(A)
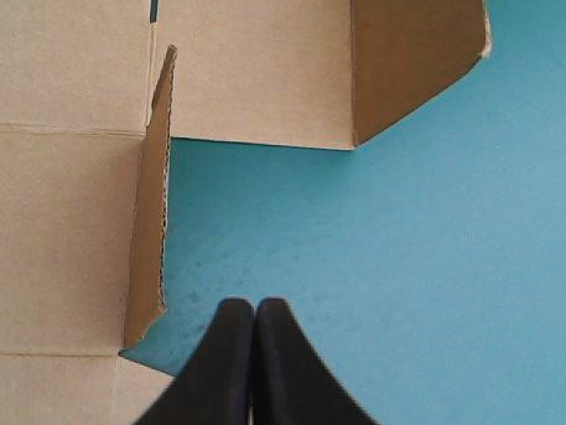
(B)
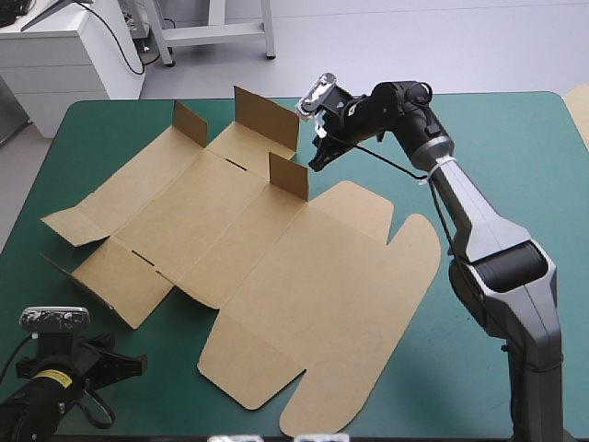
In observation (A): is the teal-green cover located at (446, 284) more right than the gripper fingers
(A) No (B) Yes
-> (B) Yes
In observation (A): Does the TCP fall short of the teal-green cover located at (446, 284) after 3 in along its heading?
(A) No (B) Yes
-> (B) Yes
